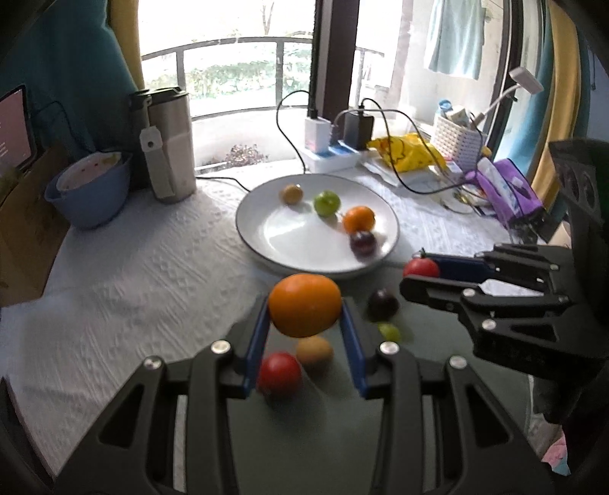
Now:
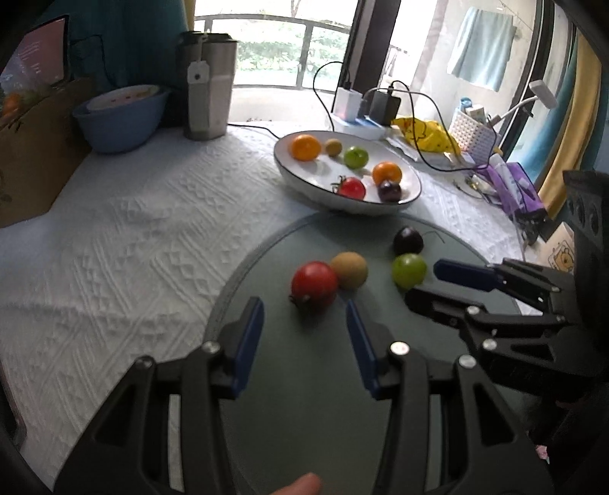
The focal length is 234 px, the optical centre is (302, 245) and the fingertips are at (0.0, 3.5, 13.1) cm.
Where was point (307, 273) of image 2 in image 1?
[270, 367]
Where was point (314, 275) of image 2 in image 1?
[277, 369]
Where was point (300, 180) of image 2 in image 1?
[259, 255]
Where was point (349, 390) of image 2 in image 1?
[328, 452]
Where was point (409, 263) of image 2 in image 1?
[383, 330]
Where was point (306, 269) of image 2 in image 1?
[270, 362]
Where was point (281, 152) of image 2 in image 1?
[242, 217]
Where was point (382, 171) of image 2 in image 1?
[353, 220]
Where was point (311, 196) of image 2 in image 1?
[273, 268]
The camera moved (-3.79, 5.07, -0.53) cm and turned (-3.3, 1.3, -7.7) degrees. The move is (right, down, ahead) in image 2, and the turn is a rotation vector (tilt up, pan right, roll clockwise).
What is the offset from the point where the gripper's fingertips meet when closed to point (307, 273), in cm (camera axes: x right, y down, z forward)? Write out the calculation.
In image 1: (270, 367)
Lens distortion: too large to triangulate
Depth ≈ 14.2 cm
Right of the camera = (x − centre x) × depth ÷ focal length = (307 − 302) × 14.2 ÷ 234 = 0.3 cm
Down from the camera = (y − centre y) × depth ÷ focal length = (273 − 245) × 14.2 ÷ 234 = 1.7 cm
Offset = (right, down, depth) − fingertips = (0.3, 1.7, 14.2) − (0.0, 3.5, 13.1) = (0.3, -1.8, 1.1) cm
Would closing now pinch that exact spot? no
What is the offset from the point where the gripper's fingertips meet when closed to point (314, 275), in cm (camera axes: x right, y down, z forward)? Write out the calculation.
In image 1: (277, 369)
Lens distortion: too large to triangulate
Depth ≈ 14.1 cm
Right of the camera = (x − centre x) × depth ÷ focal length = (314 − 302) × 14.1 ÷ 234 = 0.7 cm
Down from the camera = (y − centre y) × depth ÷ focal length = (275 − 245) × 14.1 ÷ 234 = 1.8 cm
Offset = (right, down, depth) − fingertips = (0.7, 1.8, 14.1) − (0.0, 3.5, 13.1) = (0.7, -1.7, 1.0) cm
Would closing now pinch that exact spot? maybe
